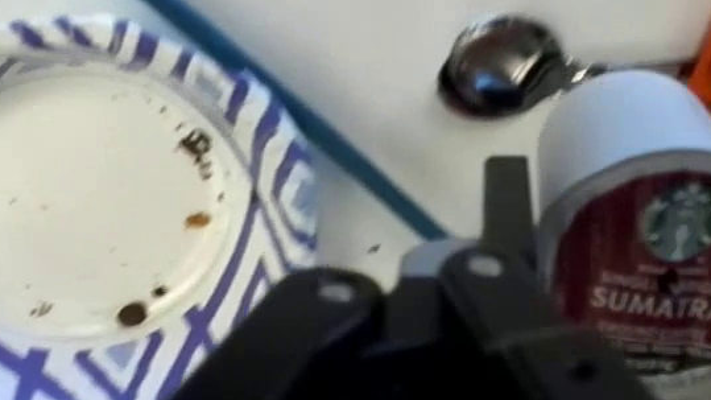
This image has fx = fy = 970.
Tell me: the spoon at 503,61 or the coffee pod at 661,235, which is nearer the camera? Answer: The coffee pod.
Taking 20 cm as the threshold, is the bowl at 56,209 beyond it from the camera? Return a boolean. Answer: True
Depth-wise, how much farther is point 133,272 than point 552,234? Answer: 20.8 cm.
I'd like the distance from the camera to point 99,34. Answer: 28.7 cm.
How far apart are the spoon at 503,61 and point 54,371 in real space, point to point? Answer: 19.1 cm.
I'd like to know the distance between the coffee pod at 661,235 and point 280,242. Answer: 19.6 cm.
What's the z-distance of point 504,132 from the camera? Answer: 36.8 cm.
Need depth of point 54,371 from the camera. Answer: 36.2 cm.
